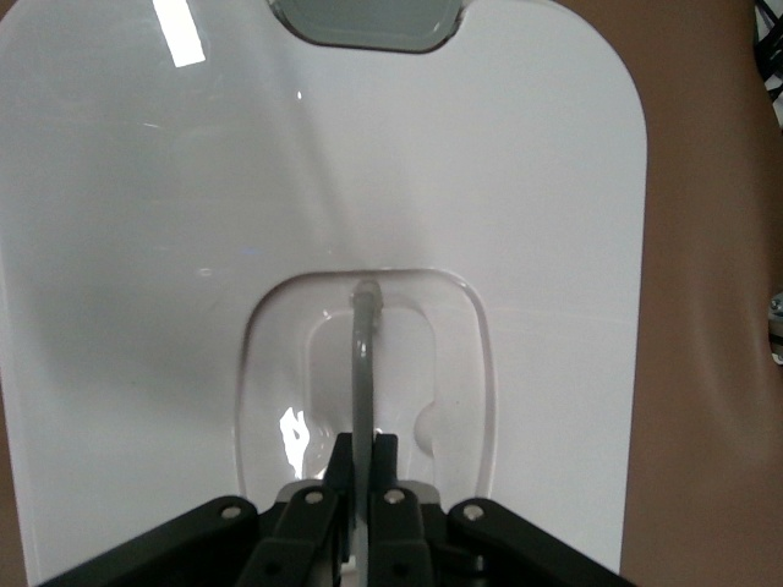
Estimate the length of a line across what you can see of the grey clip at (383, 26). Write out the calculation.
Real size ~ 5.7 cm
Opposite edges: (285, 26), (456, 26)
Size in the image = 456 - 285 = 171 px
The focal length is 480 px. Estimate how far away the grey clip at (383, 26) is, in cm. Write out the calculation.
Distance from the camera = focal length * real size / size in the image = 480 * 5.7 / 171 = 16.0 cm
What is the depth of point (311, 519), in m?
0.109
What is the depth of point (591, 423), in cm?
19.6
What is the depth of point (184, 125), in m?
0.151
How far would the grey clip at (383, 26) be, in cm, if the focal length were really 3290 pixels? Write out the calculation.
Distance from the camera = focal length * real size / size in the image = 3290 * 5.7 / 171 = 109.7 cm
